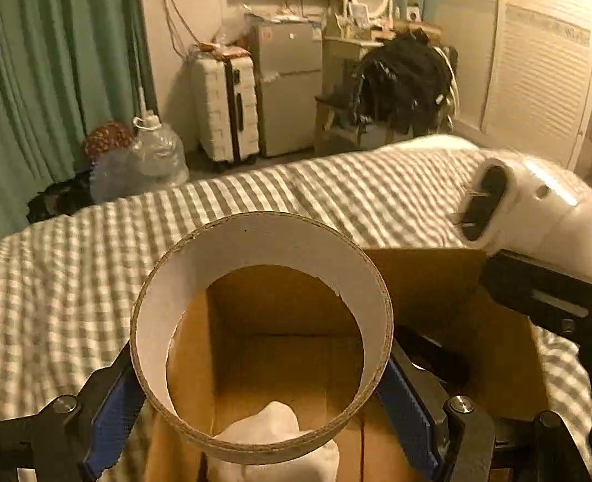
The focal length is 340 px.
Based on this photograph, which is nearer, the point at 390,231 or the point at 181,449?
the point at 181,449

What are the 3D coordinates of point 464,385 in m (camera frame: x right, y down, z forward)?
(0.131, 0.108, 0.220)

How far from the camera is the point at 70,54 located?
1.45m

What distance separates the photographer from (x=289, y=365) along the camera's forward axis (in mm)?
261

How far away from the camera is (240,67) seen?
153.1cm

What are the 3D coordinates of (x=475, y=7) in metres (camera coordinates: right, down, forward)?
(1.432, -1.777, 1.874)

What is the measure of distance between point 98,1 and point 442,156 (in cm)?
201.9

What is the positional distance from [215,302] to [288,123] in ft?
5.91

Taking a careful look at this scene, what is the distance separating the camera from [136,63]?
1667 millimetres

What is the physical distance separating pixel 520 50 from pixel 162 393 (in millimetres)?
2707

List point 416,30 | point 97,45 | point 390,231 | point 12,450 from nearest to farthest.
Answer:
point 12,450, point 390,231, point 416,30, point 97,45

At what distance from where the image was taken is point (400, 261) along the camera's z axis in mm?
215

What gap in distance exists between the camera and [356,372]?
25.9cm

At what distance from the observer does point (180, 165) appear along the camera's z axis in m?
1.51

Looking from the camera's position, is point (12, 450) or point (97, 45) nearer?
point (12, 450)

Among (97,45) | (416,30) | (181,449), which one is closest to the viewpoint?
(181,449)

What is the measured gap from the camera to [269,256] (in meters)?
0.13

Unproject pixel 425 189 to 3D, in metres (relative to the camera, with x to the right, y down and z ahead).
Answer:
(0.177, -0.070, 0.437)

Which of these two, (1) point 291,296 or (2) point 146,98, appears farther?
(2) point 146,98

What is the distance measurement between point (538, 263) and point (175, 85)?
212.8cm

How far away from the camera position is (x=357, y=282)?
116mm

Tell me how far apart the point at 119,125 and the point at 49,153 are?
0.49m

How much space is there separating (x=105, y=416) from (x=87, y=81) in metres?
2.19
